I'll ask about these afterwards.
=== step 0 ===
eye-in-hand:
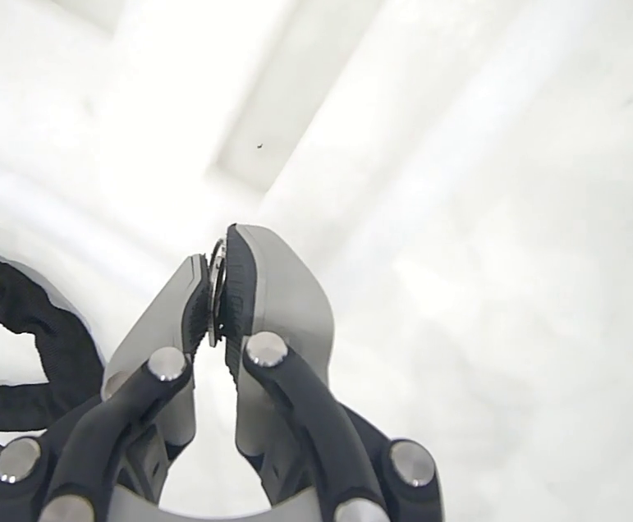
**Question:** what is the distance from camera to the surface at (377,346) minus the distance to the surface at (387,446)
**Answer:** 4.9 inches

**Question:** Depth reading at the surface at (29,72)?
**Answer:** 5.8 inches

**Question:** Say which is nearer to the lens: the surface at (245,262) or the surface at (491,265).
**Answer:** the surface at (245,262)

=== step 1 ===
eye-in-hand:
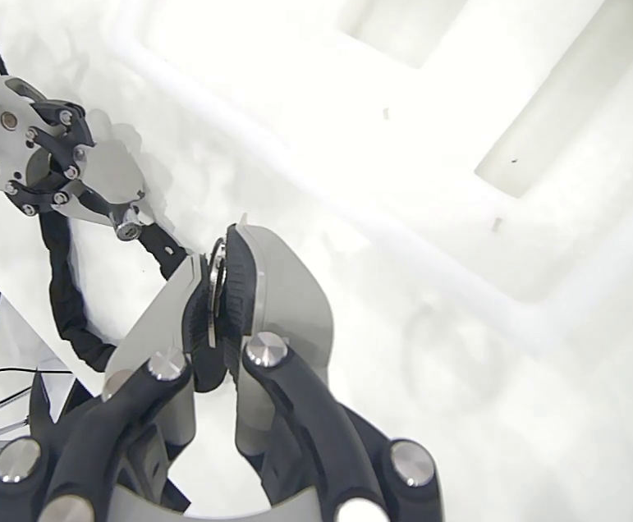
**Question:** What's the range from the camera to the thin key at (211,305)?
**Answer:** 4.6 inches

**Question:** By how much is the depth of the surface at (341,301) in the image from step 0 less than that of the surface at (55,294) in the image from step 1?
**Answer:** 4.8 inches

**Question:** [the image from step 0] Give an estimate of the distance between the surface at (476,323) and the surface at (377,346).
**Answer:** 1.9 inches

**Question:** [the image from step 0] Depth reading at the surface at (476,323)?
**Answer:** 7.8 inches

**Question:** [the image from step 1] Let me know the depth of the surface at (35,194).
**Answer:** 9.4 inches

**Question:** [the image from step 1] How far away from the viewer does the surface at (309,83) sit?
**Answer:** 8.1 inches

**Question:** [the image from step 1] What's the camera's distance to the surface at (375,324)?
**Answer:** 10.0 inches

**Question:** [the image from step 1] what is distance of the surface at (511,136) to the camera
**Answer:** 7.3 inches

